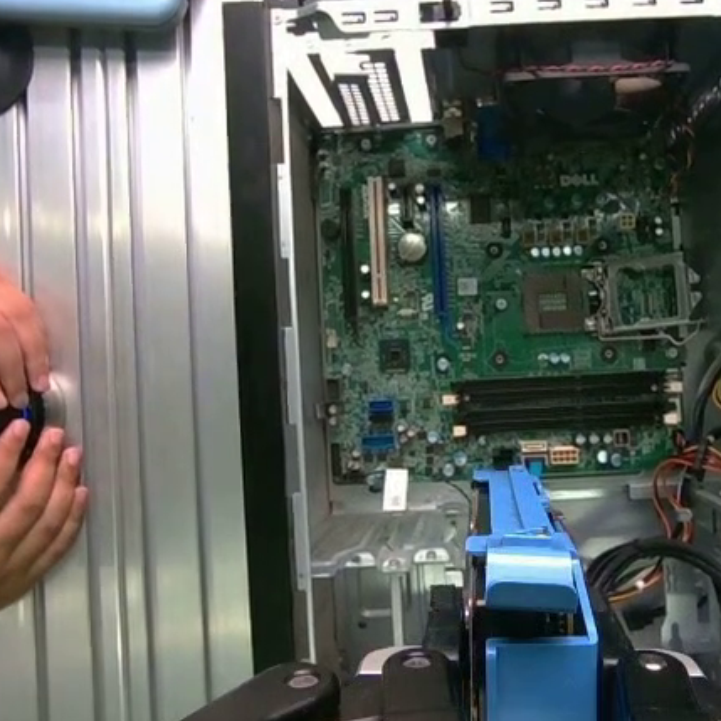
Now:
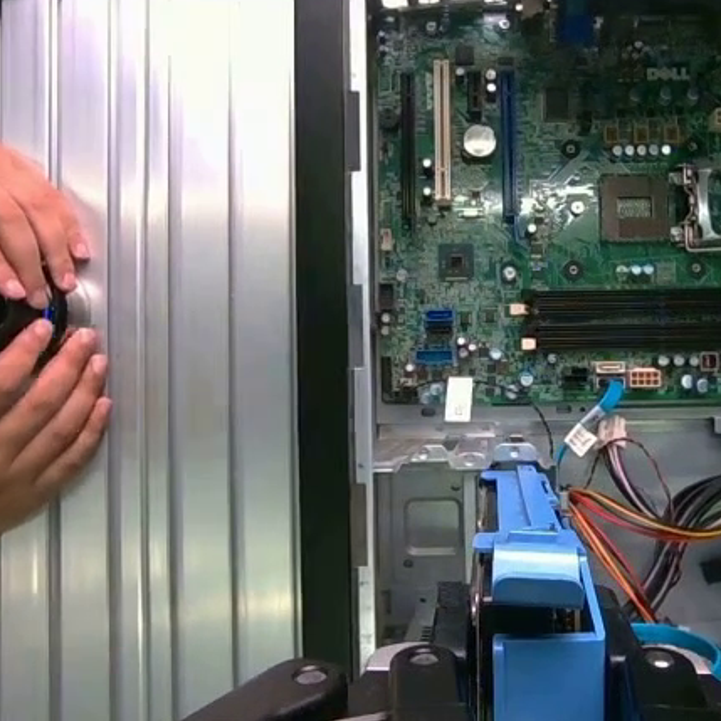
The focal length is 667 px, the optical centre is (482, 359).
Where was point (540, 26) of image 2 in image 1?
[462, 143]
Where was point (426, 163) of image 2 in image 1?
[364, 269]
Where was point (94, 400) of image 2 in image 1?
[73, 491]
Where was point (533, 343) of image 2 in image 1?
[464, 430]
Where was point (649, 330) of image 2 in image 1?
[568, 411]
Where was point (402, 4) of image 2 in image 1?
[338, 124]
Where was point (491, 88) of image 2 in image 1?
[420, 200]
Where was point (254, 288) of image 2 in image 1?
[215, 381]
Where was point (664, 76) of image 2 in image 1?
[576, 182]
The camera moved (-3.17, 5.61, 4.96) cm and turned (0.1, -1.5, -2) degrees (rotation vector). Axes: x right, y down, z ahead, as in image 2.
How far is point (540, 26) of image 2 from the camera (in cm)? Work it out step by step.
Match in image 1: (462, 143)
Lens distortion: small
Without the rotation = (462, 143) rotated by (-0.1, 1.5, 2) degrees = (487, 144)
Disparity in y = 144 − 26 = 118 px
Pixels from centre = 144 − 359 = -215 px
Depth = (focal length × move down − pixels from centre × move ahead) / disparity = (667 × 5.61 − (-215) × 4.96) / 118 = (3741.87 − (-1066.4)) / 118 = 4808.27 / 118 = 40.7 cm
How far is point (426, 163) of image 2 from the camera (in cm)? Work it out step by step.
Match in image 1: (364, 269)
Lens distortion: small
Without the rotation = (364, 269) rotated by (-0.1, 1.5, 2) degrees = (385, 267)
Disparity in y = 267 − 163 = 104 px
Pixels from centre = 267 − 359 = -92 px
Depth = (focal length × move down − pixels from centre × move ahead) / disparity = (667 × 5.61 − (-92) × 4.96) / 104 = (3741.87 − (-456.32)) / 104 = 4198.19 / 104 = 40.4 cm
